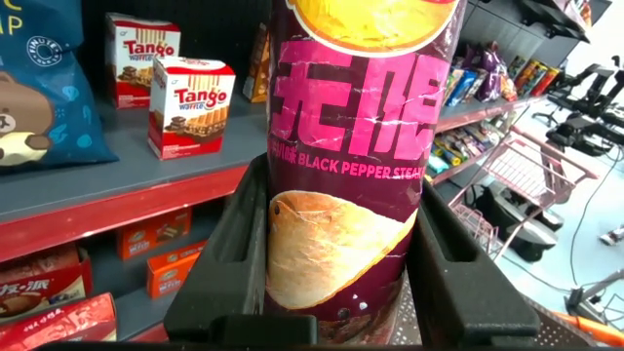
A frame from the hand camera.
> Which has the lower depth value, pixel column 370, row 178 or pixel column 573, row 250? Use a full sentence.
The nearer to the camera, of pixel column 370, row 178 and pixel column 573, row 250, is pixel column 370, row 178.
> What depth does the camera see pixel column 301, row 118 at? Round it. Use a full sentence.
The distance between the lens and pixel column 301, row 118 is 0.08 m.
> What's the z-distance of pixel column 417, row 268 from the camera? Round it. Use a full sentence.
Pixel column 417, row 268 has a depth from the camera of 0.09 m.
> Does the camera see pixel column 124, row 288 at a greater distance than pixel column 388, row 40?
Yes
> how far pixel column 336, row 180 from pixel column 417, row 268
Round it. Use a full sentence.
Measured point to point, pixel column 336, row 180 and pixel column 417, row 268 are 0.04 m apart.
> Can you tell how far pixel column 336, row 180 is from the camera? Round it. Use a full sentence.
From where the picture was taken, pixel column 336, row 180 is about 0.08 m away.
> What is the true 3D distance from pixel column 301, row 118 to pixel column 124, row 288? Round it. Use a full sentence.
The distance from pixel column 301, row 118 to pixel column 124, row 288 is 0.73 m.
